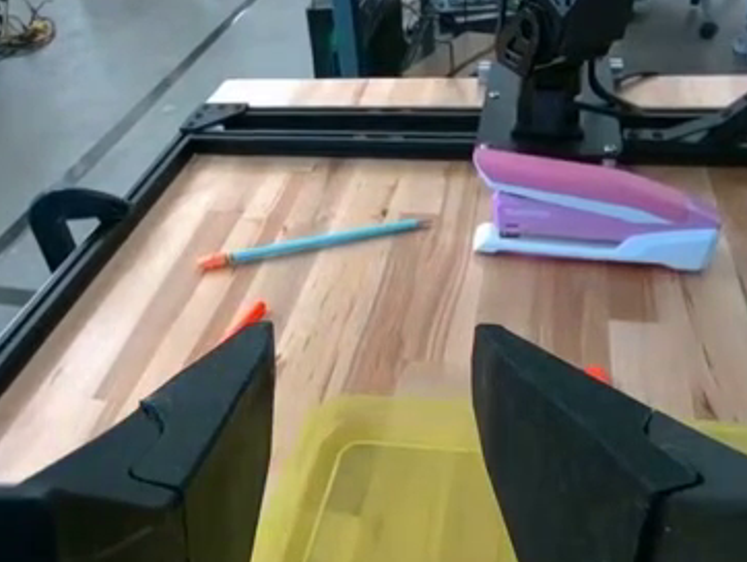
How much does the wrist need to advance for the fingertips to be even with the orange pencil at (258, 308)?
About 36.3 centimetres.
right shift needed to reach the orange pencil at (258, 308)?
nope
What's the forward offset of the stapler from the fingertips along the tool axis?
Something like 36.0 centimetres.
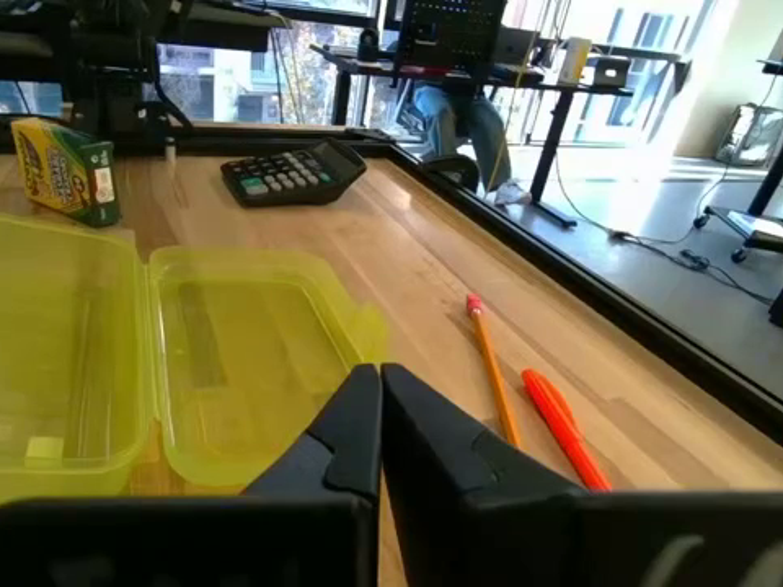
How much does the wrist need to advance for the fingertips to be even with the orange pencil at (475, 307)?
About 29.6 centimetres.
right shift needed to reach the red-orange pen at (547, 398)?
yep
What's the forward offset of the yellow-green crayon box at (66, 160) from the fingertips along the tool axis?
Something like 37.4 centimetres.
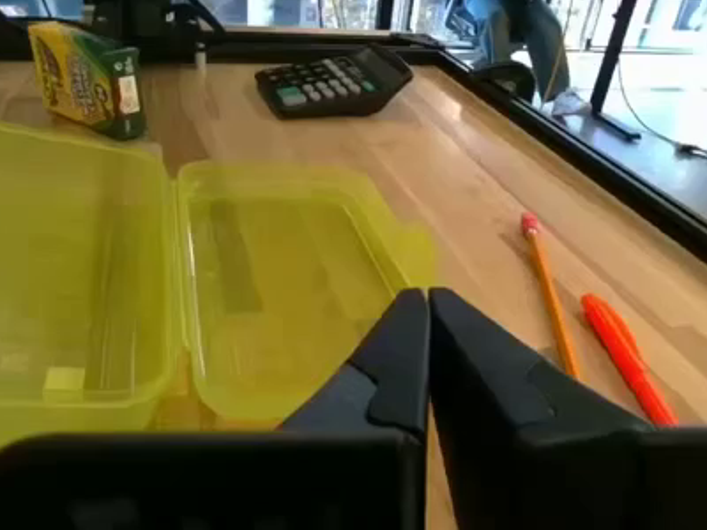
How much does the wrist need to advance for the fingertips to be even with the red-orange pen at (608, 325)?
About 18.9 centimetres.
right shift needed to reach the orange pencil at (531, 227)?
yep
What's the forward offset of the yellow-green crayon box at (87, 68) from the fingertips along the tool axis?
Something like 37.4 centimetres.
